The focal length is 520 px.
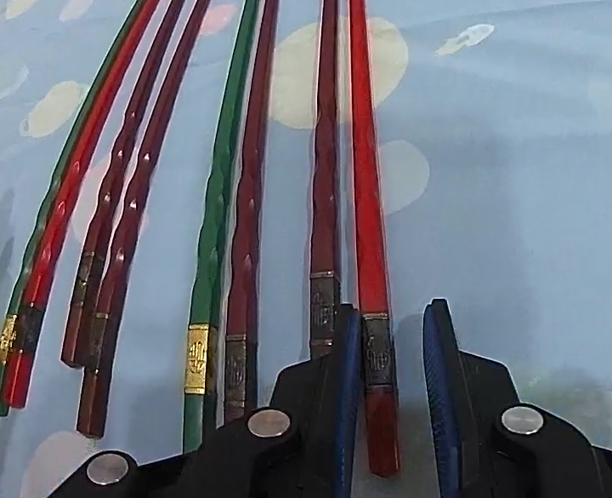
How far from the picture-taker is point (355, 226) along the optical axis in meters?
0.144

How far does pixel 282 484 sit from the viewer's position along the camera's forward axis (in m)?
0.075

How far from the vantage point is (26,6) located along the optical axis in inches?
12.23

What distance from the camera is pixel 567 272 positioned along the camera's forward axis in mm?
118

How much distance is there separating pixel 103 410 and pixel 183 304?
0.044m

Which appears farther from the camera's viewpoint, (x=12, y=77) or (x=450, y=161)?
(x=12, y=77)

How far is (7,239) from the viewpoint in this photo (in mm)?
208

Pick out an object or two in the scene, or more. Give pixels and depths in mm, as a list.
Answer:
- chopsticks (249, 148): 167 mm

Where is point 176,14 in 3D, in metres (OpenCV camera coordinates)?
(-0.063, -0.105, 0.222)

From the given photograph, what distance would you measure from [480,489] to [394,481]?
0.170ft

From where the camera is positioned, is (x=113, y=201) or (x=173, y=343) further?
(x=113, y=201)

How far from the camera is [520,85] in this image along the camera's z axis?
5.58 inches

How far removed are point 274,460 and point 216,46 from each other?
17.1 centimetres

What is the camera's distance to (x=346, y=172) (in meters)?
0.154

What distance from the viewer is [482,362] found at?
9.3cm

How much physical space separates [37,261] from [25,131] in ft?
0.281

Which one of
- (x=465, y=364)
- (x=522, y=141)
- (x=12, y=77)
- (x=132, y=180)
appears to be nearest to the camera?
(x=465, y=364)

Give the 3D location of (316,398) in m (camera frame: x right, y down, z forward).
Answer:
(0.001, 0.026, 0.091)
